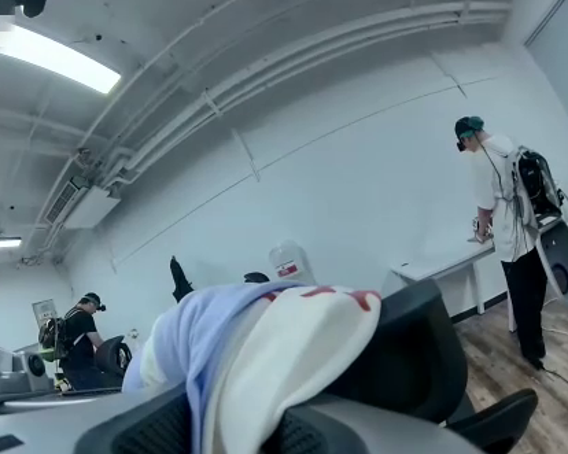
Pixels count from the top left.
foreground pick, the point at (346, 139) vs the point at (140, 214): point at (346, 139)
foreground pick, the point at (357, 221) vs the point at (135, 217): point at (357, 221)
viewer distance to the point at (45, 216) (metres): 1.54
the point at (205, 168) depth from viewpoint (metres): 2.18
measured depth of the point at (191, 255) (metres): 2.12
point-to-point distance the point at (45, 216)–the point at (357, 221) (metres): 3.54
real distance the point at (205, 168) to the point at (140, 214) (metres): 1.11
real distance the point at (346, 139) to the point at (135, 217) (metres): 2.63
